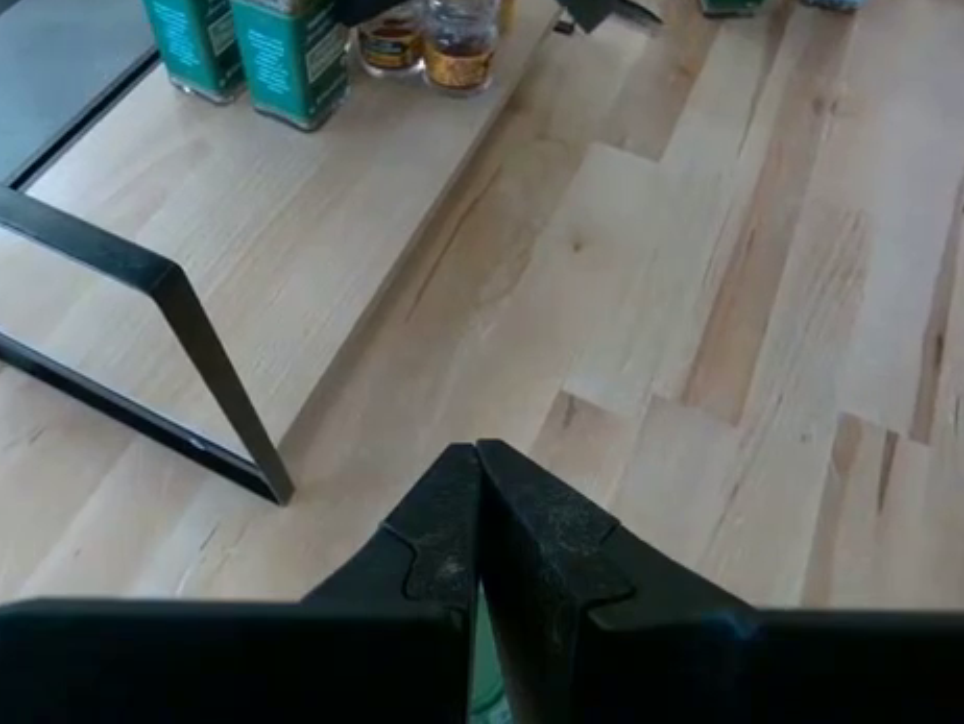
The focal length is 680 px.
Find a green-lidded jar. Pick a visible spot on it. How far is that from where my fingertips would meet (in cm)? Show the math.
Where the fingertips would meet: pixel (467, 473), depth ≈ 11.0 cm
Green-lidded jar: pixel (291, 34), depth ≈ 32.1 cm
Forward = object depth - fingertip depth = 32.1 - 11.0 = 21.1 cm
Right of the fingertips ≈ -6.4 cm
Down from the fingertips ≈ -17.2 cm
Distance = sqrt(forward^2 + right^2 + down^2) = sqrt(21.1^2 + (-6.4)^2 + (-17.2)^2) = 28.0 cm
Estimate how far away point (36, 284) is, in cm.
32.3
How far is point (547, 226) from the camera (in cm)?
40.0
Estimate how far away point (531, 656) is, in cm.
7.4
